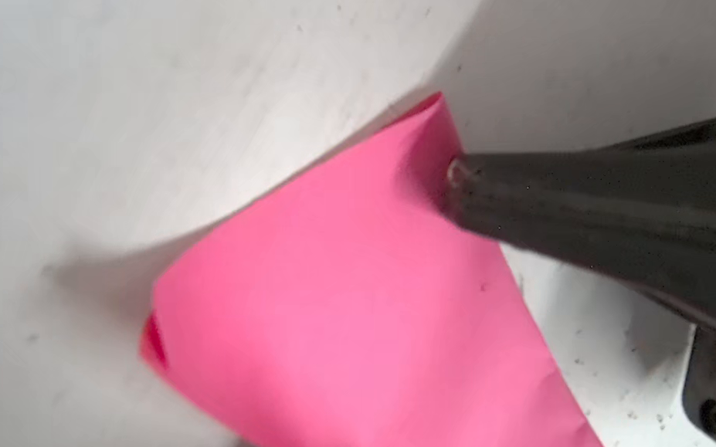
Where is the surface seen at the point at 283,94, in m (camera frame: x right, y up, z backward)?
(-0.011, 0.018, -0.079)

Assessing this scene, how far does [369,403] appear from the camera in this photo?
0.316ft

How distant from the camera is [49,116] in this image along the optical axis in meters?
0.065

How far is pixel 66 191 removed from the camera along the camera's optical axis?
68 millimetres

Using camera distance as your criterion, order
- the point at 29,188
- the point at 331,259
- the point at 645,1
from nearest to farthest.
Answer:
the point at 29,188
the point at 331,259
the point at 645,1

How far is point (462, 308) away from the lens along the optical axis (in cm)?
10.2

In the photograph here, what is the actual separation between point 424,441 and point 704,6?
0.383 feet

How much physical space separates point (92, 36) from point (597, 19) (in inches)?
3.75

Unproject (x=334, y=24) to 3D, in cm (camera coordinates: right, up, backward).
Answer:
(-0.4, 2.9, -8.1)

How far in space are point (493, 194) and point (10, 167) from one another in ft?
0.219

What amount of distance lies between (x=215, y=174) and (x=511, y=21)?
0.200 feet

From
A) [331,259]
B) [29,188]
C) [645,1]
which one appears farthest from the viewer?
[645,1]

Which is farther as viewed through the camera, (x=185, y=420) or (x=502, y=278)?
(x=502, y=278)

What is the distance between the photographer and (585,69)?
10.9 centimetres

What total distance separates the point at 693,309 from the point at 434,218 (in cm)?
4.3

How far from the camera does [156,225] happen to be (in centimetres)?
7.4

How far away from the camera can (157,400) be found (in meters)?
0.079

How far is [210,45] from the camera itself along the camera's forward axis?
7.3cm

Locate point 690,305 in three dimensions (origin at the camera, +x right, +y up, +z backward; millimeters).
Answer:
(49, -11, -76)

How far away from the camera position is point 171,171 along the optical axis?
0.073 metres

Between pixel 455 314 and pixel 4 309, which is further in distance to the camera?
pixel 455 314

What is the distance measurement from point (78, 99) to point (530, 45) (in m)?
0.078

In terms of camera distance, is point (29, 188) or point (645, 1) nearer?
point (29, 188)
